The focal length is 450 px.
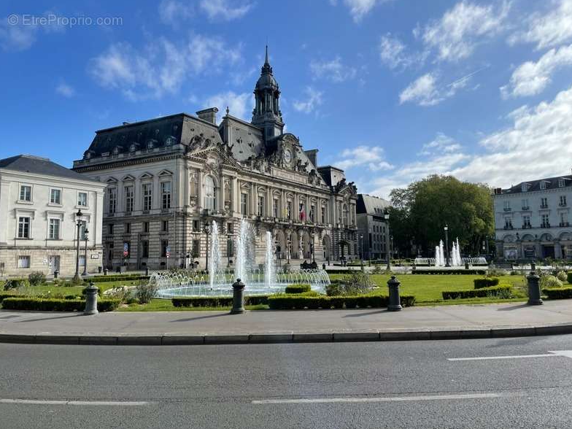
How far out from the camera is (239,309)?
1548cm

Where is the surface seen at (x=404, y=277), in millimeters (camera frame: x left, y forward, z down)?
(-9505, 36447, 5067)

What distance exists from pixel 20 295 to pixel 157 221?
144 ft

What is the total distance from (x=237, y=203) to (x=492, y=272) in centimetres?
4438

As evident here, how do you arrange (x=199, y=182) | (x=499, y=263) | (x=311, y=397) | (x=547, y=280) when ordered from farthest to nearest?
(x=199, y=182)
(x=499, y=263)
(x=547, y=280)
(x=311, y=397)

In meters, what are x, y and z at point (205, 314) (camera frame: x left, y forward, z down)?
(2.75, 15.52, 3.40)

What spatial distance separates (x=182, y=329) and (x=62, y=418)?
650cm

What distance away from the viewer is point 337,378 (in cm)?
774

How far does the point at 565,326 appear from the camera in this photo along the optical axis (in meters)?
12.0

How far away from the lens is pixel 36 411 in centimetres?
619

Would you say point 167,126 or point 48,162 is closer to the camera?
point 48,162

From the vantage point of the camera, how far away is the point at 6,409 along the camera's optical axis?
20.6 feet

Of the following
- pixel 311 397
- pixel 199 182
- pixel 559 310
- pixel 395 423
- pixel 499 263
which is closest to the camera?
pixel 395 423

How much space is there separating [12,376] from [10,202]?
42.9m

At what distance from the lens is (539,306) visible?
638 inches

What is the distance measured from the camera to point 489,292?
1945 cm

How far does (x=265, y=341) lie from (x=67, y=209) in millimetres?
44197

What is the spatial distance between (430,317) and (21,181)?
44.5 metres

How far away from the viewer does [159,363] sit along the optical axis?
9.12 meters

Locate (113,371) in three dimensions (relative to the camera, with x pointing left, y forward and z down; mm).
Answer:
(3198, 8436, 2914)

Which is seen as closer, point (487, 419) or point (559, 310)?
point (487, 419)

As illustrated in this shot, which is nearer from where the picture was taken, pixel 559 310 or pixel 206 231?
pixel 559 310

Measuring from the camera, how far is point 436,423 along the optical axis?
5580 millimetres
